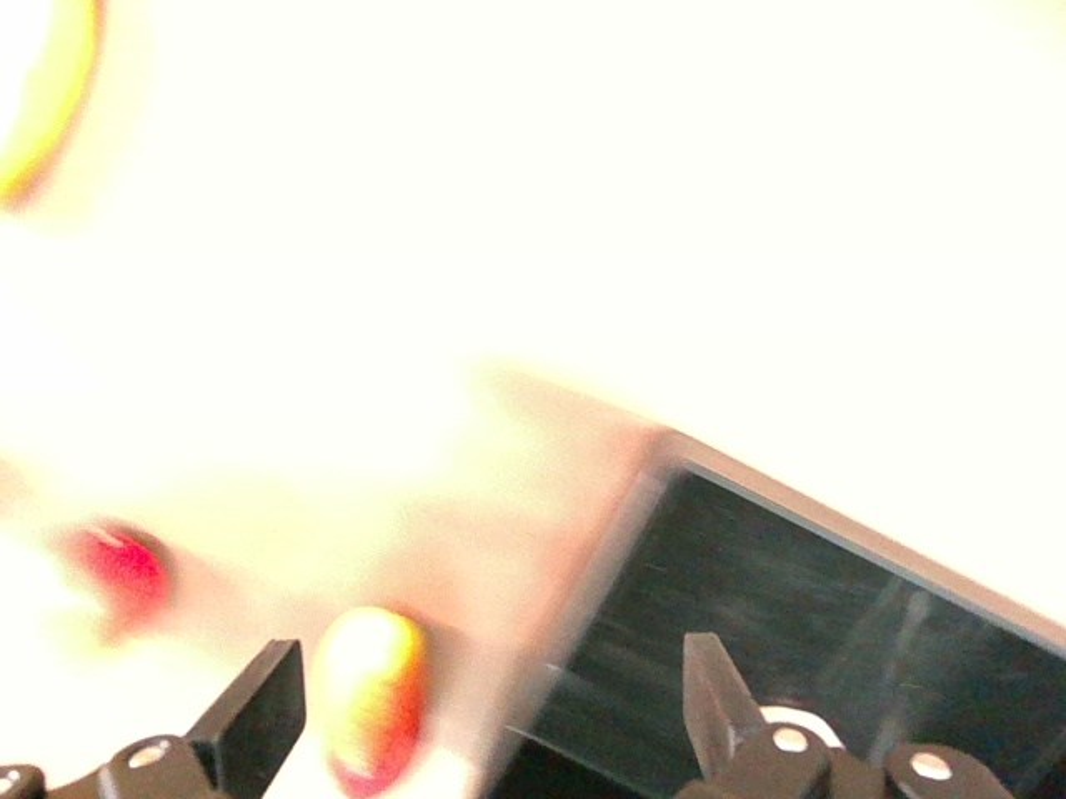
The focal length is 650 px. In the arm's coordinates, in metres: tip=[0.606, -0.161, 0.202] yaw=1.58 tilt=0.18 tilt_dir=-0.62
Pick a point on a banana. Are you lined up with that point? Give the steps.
Banana: at (42, 100)
Spot straight below the gripper: (559, 429)
Error right in the image ≈ -0.277 m
Error up in the image ≈ 0.184 m
Image right, in the arm's axes = (cos(yaw), sin(yaw)) = (cos(1.58), sin(1.58)) = (-0.009, 1.000)
Image up, in the arm's axes = (-sin(yaw), cos(yaw)) = (-1.000, -0.009)
Move = error right · image right + error up · image up = -0.277 · (-0.009, 1.000) + 0.184 · (-1.000, -0.009) = (-0.182, -0.279) m
Target = tip + move = (0.606, -0.161) + (-0.182, -0.279) = (0.424, -0.440) m
Length of the move = √((-0.182)² + (-0.279)²) = 0.333 m
Lined up (within 0.02 m)? 0.333 ≥ 0.02, so no
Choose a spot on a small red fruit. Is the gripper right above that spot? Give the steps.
Small red fruit: at (117, 573)
Spot straight below the gripper: (559, 429)
Error right in the image ≈ -0.273 m
Error up in the image ≈ -0.088 m
Image right, in the arm's axes = (cos(yaw), sin(yaw)) = (cos(1.58), sin(1.58)) = (-0.009, 1.000)
Image up, in the arm's axes = (-sin(yaw), cos(yaw)) = (-1.000, -0.009)
Move = error right · image right + error up · image up = -0.273 · (-0.009, 1.000) + (-0.088) · (-1.000, -0.009) = (0.090, -0.272) m
Target = tip + move = (0.606, -0.161) + (0.090, -0.272) = (0.696, -0.433) m
Length of the move = √(0.090² + (-0.272)²) = 0.287 m
Lined up (within 0.02 m)? 0.287 ≥ 0.02, so no
